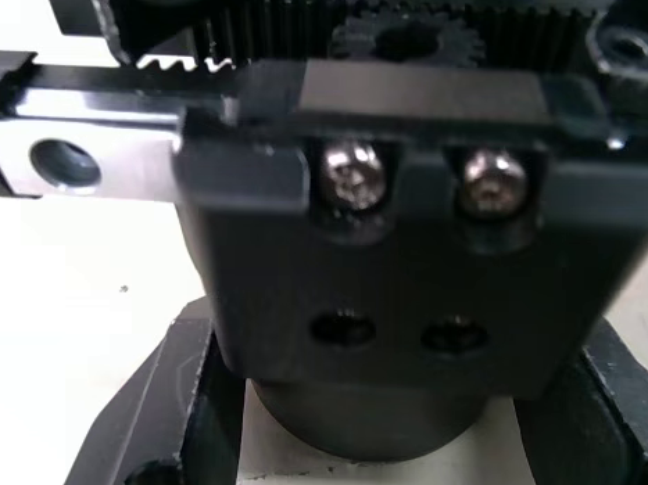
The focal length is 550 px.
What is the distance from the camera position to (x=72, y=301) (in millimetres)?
108

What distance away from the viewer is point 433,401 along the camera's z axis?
0.229 ft

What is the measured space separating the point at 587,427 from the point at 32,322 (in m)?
0.098

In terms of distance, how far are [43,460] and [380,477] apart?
2.16 inches

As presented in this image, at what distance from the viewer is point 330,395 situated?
0.227ft

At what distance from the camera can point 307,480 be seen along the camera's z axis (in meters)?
0.086

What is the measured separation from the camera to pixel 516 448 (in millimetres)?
89

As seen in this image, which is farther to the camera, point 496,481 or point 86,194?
point 496,481

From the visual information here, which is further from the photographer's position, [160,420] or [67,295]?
[67,295]

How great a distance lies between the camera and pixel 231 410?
0.072 metres

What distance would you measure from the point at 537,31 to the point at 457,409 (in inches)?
1.90

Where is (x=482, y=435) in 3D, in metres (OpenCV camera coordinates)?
(0.027, 0.033, 0.091)

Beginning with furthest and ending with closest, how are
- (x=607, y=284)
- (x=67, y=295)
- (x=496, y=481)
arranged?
(x=67, y=295), (x=496, y=481), (x=607, y=284)

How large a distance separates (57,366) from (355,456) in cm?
5.6

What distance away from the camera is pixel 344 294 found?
0.160 feet

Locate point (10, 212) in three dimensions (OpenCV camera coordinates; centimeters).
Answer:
(-7.3, -0.7, 12.6)

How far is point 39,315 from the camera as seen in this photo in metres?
0.106

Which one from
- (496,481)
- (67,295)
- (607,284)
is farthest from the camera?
(67,295)

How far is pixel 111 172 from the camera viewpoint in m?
0.052

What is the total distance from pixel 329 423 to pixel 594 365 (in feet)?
0.116

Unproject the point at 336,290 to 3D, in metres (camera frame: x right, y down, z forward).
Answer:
(0.001, 0.004, 0.049)

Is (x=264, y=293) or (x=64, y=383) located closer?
(x=264, y=293)

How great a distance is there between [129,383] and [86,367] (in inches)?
1.52
